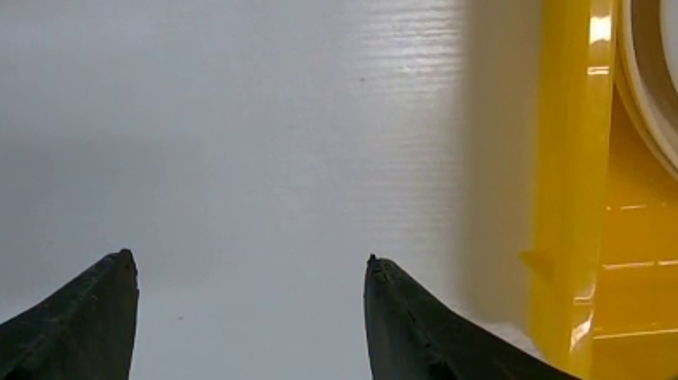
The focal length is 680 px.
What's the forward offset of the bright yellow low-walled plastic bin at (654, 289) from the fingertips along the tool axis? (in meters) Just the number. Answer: 0.076
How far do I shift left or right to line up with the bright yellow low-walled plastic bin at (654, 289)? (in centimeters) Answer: right 17.4
